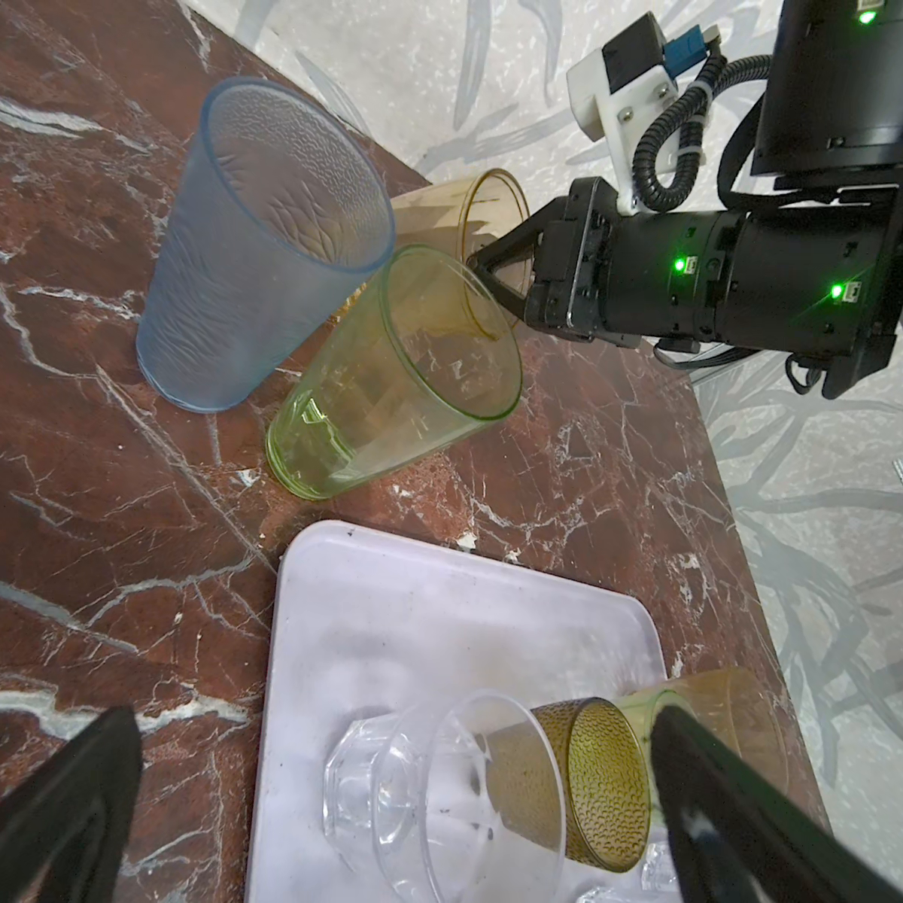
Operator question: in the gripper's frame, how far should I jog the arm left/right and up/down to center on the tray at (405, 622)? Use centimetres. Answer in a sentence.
You'd move 0.4 cm right and 14.7 cm down.
